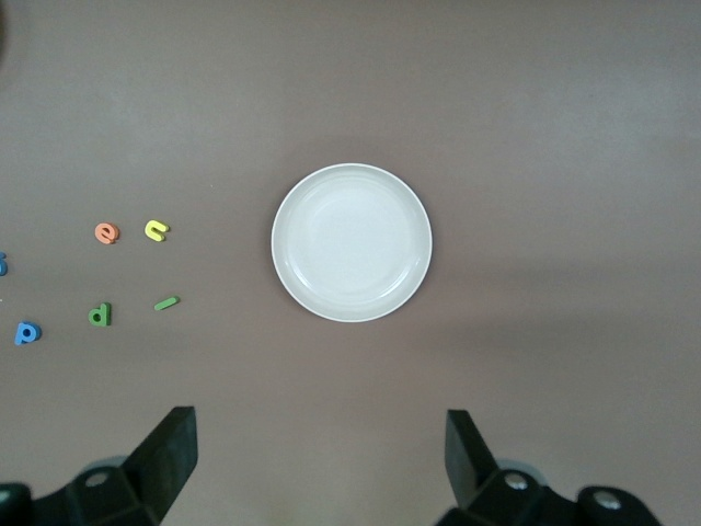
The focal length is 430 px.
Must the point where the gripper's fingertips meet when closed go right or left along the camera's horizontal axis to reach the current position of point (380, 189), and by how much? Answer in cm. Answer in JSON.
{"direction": "right", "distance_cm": 4.5}

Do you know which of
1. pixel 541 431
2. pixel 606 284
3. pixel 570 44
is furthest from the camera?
pixel 541 431

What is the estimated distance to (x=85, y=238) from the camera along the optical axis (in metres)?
0.55

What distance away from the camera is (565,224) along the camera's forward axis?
0.54 metres

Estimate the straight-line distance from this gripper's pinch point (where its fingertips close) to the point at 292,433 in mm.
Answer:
479

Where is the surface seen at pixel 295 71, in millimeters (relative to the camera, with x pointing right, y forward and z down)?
(-70, 508, -232)

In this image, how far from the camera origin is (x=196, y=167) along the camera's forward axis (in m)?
0.53

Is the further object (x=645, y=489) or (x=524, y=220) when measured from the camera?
(x=645, y=489)

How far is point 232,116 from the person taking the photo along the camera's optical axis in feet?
1.70

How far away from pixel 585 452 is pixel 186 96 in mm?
721

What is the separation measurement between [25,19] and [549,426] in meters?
0.85

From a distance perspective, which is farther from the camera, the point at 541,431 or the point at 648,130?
the point at 541,431

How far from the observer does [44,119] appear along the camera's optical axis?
1.708 feet

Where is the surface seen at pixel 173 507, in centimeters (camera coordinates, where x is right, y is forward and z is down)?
(-26.9, 62.8, 36.4)

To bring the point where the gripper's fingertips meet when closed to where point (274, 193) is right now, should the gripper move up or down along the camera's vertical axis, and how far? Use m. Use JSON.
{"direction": "up", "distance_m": 0.150}

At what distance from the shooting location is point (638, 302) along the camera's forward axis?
56.0cm

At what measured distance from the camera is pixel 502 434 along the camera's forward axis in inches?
23.55

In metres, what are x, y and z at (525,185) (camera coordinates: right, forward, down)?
(0.217, 0.532, -0.100)

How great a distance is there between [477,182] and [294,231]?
23.8cm

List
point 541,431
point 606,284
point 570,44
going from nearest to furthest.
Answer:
point 570,44
point 606,284
point 541,431

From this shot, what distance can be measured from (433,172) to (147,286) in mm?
402

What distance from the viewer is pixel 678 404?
0.59 metres

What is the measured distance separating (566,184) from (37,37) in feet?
2.20

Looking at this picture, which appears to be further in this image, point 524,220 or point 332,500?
point 332,500

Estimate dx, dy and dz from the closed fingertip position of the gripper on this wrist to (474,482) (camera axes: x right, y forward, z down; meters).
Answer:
(0.044, -0.050, -0.001)

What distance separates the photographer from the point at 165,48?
50.4 cm

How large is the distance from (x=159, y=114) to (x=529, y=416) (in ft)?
2.08
